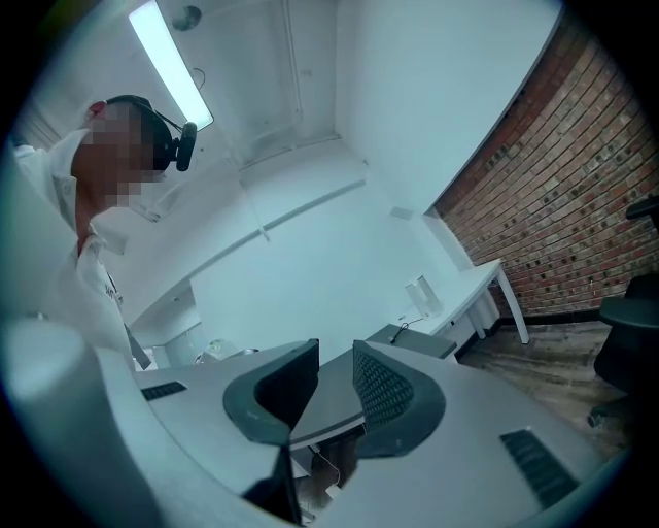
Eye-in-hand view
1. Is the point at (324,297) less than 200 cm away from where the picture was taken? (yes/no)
yes
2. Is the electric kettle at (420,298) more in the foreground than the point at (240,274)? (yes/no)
yes
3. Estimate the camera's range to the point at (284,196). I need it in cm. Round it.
approximately 154 cm
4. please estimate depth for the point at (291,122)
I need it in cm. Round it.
approximately 151 cm
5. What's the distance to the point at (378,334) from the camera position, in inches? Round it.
approximately 44 in
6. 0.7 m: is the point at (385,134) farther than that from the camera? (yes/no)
yes
